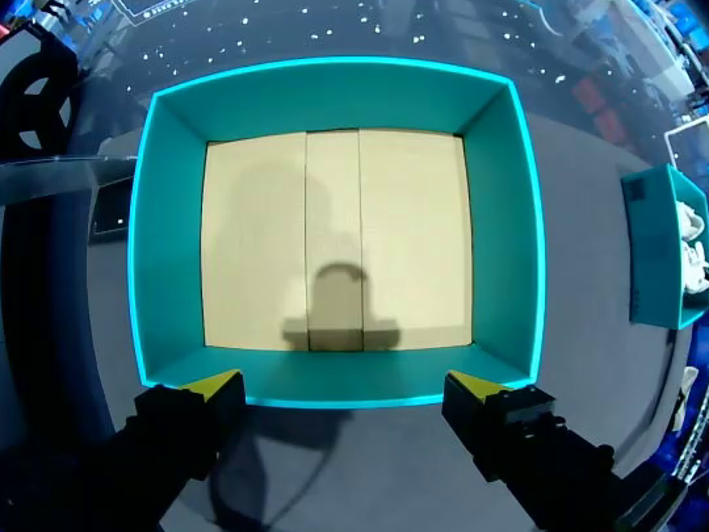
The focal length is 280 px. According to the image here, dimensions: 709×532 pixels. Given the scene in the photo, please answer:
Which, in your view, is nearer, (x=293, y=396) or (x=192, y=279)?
(x=293, y=396)

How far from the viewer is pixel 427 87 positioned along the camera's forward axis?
236mm

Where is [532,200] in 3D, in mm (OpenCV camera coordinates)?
(157, -60, 205)

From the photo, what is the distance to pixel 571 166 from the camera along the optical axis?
0.350m

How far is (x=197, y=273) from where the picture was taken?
32.1 centimetres

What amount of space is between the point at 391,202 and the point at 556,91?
438 mm

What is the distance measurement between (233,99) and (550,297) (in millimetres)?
493

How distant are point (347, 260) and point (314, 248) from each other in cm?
4.2

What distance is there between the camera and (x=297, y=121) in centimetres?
30.4

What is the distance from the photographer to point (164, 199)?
243 millimetres

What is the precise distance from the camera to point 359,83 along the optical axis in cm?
23.5

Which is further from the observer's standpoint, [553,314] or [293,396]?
[553,314]

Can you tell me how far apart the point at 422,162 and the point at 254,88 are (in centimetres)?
22.2

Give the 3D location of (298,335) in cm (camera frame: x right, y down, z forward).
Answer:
(-6.9, 8.5, 32.9)

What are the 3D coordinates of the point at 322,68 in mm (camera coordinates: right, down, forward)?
(-30, -182, 209)

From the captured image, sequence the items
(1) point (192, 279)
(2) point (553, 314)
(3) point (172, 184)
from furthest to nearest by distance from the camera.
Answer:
(2) point (553, 314) → (1) point (192, 279) → (3) point (172, 184)

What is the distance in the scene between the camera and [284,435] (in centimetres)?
33.0

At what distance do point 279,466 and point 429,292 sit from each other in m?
0.340

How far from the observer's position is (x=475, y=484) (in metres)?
0.335

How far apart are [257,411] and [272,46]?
22.18 inches

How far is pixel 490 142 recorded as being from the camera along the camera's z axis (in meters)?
0.266

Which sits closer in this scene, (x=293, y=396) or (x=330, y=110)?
(x=293, y=396)

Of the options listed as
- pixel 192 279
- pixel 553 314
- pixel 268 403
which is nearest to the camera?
pixel 268 403
